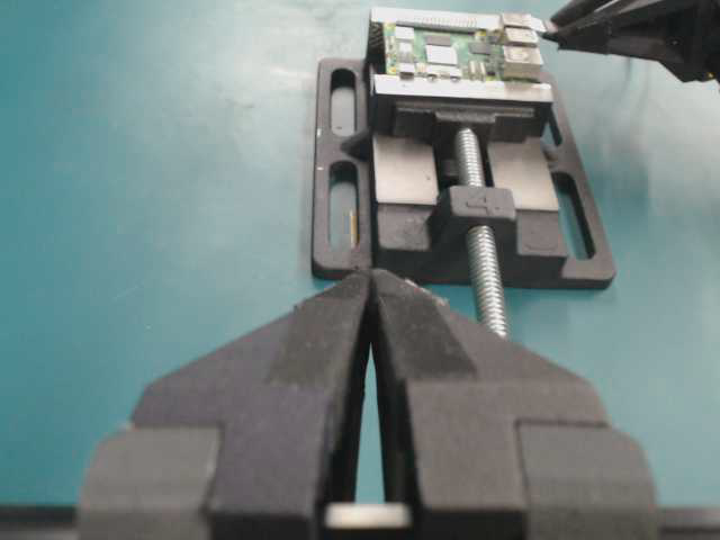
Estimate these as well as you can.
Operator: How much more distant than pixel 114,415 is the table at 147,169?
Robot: ~10.5 centimetres.
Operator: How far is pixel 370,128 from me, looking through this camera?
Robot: ~42.3 centimetres.
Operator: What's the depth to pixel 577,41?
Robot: ~42.0 centimetres.
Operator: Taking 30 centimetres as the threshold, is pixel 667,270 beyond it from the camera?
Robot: Yes.
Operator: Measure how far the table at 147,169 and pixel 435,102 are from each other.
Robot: ~17.4 centimetres.
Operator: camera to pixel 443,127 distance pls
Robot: ~40.2 centimetres.
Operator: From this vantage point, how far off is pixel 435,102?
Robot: ~40.2 centimetres.
